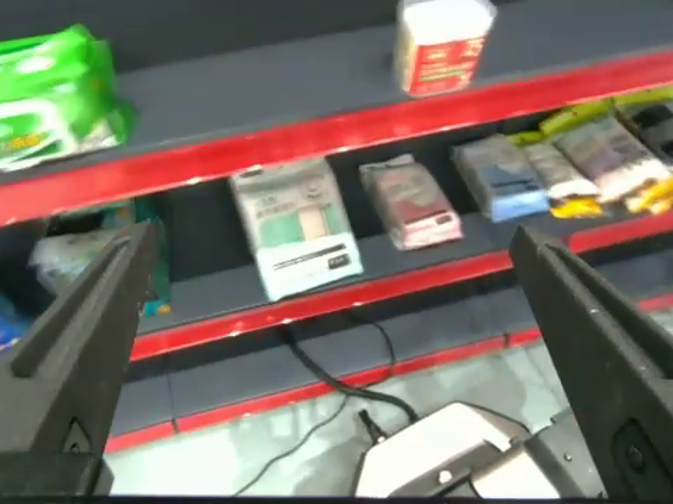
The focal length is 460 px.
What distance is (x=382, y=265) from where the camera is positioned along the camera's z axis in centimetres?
84.0

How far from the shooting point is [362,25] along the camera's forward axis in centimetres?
57.1

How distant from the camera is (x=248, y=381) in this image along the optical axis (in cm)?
105.0

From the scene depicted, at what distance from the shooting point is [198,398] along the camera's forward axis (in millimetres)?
1015

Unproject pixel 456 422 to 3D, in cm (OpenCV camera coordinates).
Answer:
(27.0, 38.4, 105.1)

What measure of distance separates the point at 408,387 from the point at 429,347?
0.13m

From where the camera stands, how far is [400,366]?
1.16 m

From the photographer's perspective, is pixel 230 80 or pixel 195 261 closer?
pixel 230 80

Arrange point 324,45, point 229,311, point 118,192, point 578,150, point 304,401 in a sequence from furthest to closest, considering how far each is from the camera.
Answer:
point 304,401, point 578,150, point 229,311, point 324,45, point 118,192

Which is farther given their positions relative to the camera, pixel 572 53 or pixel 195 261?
pixel 195 261

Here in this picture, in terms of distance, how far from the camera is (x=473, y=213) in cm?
92.2

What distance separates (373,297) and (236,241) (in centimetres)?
27.3

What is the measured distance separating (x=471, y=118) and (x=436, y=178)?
0.44 meters

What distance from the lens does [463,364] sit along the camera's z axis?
4.118 ft

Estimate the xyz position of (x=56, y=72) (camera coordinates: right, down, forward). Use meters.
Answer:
(-0.228, -0.147, 0.361)

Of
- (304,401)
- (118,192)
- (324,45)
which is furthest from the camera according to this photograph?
(304,401)

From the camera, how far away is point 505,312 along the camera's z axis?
1.23 metres

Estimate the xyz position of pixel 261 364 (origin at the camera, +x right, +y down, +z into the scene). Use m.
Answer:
(-0.176, 0.266, 1.074)

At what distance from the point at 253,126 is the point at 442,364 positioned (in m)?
0.95

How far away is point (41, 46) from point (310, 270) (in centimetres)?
50.6

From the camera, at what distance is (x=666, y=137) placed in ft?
3.10

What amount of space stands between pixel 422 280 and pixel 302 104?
1.544ft

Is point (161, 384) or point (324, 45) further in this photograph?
point (161, 384)
